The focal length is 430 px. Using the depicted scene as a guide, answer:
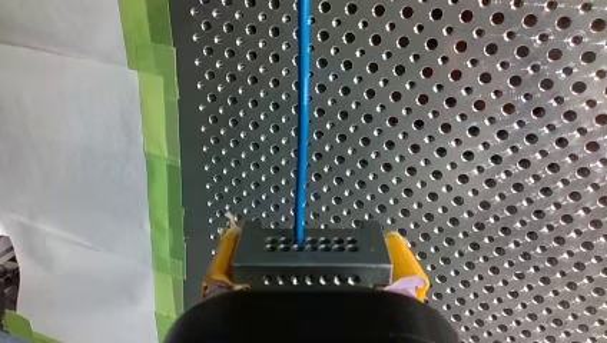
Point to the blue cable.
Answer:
(302, 122)

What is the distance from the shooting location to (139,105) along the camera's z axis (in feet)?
1.35

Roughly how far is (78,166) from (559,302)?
49.9 centimetres

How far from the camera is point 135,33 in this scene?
1.245 ft

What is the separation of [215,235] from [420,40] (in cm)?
27.6

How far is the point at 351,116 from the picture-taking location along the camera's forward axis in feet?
1.15

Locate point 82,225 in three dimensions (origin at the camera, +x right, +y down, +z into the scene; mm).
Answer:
(-273, 51, 530)

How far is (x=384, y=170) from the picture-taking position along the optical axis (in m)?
0.36

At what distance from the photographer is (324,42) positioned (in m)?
0.33

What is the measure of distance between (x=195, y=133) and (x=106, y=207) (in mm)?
172

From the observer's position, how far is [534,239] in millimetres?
350

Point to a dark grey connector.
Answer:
(311,247)

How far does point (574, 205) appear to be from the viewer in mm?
327

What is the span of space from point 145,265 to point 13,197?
0.21 metres

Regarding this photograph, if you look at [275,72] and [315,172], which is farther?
[315,172]

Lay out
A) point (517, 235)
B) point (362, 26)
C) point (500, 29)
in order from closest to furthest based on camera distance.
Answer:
point (500, 29) < point (362, 26) < point (517, 235)

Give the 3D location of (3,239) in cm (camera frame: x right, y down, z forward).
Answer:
(-43.9, 8.1, 62.8)

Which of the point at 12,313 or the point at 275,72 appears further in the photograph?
the point at 12,313

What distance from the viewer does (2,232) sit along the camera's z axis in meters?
0.62
